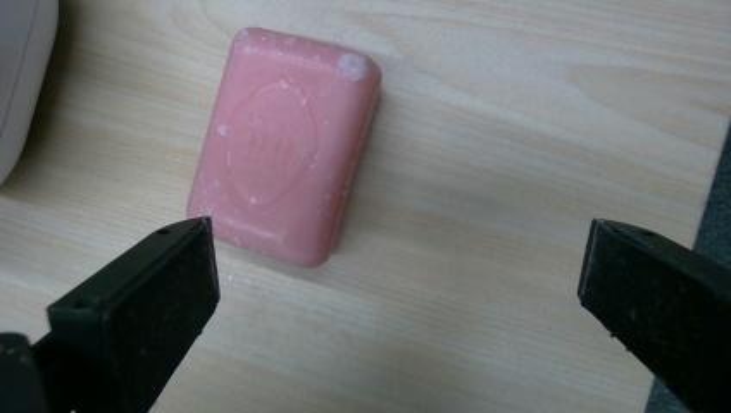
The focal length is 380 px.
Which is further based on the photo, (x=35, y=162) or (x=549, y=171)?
(x=35, y=162)

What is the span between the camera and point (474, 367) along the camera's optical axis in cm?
14.7

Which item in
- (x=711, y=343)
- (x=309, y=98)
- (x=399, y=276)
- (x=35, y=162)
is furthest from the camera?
(x=35, y=162)

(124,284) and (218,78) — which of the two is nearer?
(124,284)

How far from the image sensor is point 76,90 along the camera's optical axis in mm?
170

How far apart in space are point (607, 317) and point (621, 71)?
10.2 centimetres

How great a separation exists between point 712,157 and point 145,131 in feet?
0.742

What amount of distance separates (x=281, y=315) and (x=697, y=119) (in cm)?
17.6

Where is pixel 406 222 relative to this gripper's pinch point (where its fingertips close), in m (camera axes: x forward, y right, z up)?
(0.038, 0.008, 0.000)

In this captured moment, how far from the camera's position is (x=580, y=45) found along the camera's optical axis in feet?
0.460

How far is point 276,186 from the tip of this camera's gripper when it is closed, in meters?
0.043

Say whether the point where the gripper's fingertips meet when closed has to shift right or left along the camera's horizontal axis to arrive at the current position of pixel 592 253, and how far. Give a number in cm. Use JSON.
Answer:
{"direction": "right", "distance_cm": 4.4}

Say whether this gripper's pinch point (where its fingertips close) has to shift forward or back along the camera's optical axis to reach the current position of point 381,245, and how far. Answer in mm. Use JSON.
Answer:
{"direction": "forward", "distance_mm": 39}

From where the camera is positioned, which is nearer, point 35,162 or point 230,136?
point 230,136

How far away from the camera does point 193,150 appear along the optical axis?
16.3cm

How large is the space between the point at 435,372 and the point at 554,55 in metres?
0.132

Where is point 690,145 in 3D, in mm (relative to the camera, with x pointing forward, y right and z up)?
(136, 119, 22)

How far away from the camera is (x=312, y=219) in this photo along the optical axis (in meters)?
0.127

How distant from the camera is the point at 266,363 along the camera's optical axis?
0.523ft

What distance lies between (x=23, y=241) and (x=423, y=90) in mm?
197

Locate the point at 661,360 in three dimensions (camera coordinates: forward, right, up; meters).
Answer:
(0.071, 0.056, -0.029)

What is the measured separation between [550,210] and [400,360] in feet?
0.274

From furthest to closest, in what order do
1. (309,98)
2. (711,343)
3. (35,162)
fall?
(35,162), (309,98), (711,343)

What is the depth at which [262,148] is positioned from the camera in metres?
0.127

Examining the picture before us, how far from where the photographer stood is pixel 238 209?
0.423ft

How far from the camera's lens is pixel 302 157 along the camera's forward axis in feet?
0.411

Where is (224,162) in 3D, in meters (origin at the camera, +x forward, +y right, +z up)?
(0.129, -0.048, 0.015)
